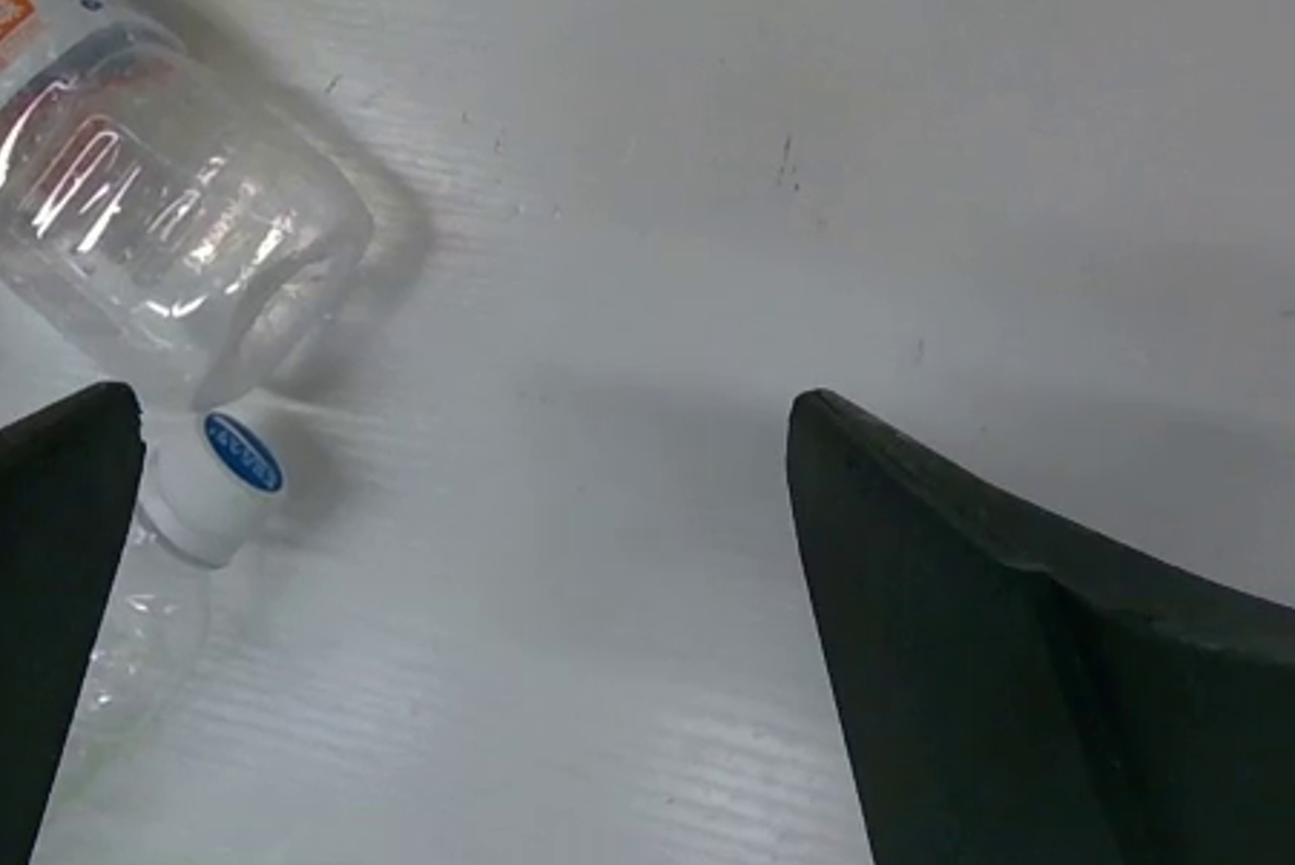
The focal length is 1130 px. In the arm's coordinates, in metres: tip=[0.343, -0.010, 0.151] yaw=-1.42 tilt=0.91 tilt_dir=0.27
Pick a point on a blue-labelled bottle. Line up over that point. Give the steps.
Blue-labelled bottle: pixel (18, 119)
Going straight down, the gripper lands at: (564, 358)
Gap right in the image ≈ -0.110 m
Gap up in the image ≈ 0.053 m
Image right, in the arm's axes = (cos(yaw), sin(yaw)) = (cos(-1.42), sin(-1.42)) = (0.150, -0.989)
Image up, in the arm's axes = (-sin(yaw), cos(yaw)) = (0.989, 0.150)
Move = gap right × image right + gap up × image up = -0.110 × (0.150, -0.989) + 0.053 × (0.989, 0.150) = (0.036, 0.117) m
Goal = tip + move = (0.343, -0.010) + (0.036, 0.117) = (0.379, 0.107) m
Distance to move = √(0.036² + 0.117²) = 0.122 m
Lined up before moving (within 0.02 m)? 0.122 ≥ 0.02, so no
